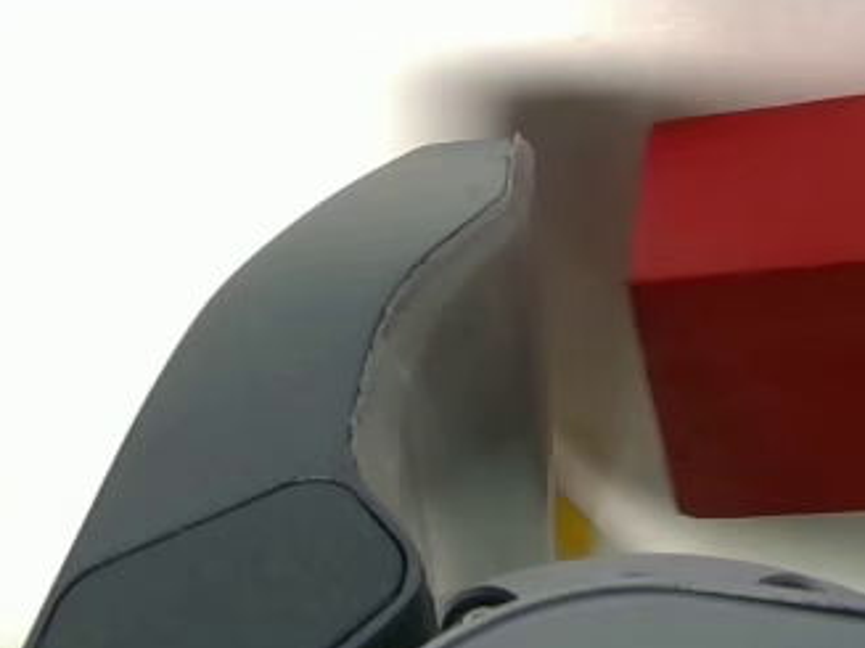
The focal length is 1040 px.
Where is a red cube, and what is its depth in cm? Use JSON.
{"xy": [810, 242], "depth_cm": 11.6}
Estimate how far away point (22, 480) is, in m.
0.223
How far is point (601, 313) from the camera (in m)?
0.171
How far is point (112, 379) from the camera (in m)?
0.200
